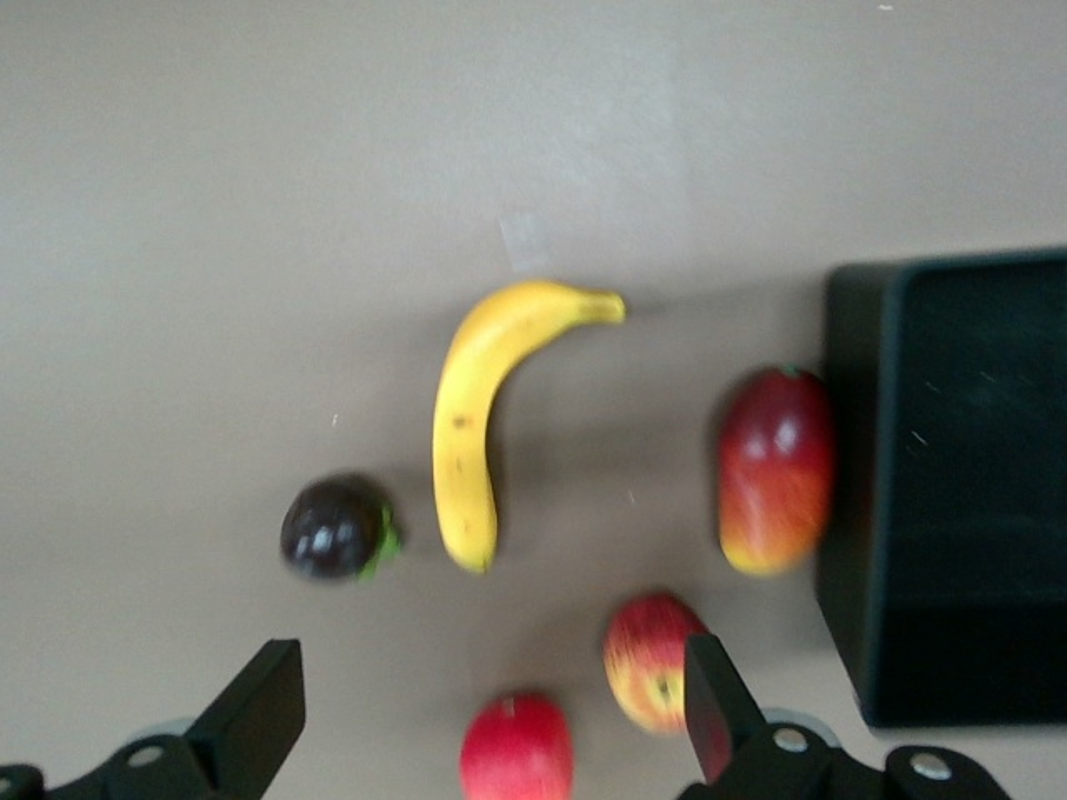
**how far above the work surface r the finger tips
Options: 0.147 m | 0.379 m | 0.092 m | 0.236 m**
0.236 m

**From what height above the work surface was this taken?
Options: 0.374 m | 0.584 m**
0.374 m

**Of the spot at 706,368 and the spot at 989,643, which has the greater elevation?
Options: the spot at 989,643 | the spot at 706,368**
the spot at 989,643

